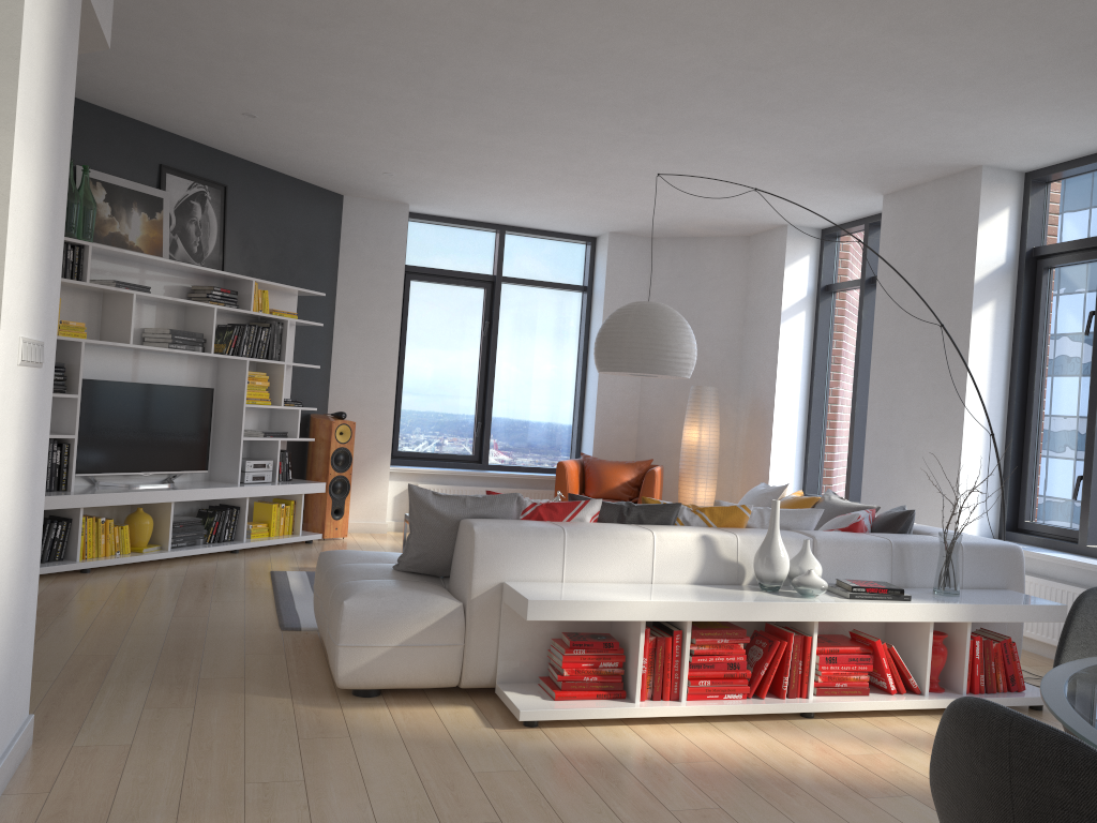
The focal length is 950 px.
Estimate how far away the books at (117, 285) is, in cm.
627.3
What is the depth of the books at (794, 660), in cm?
411.2
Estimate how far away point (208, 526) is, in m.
6.870
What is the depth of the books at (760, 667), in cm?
406.0
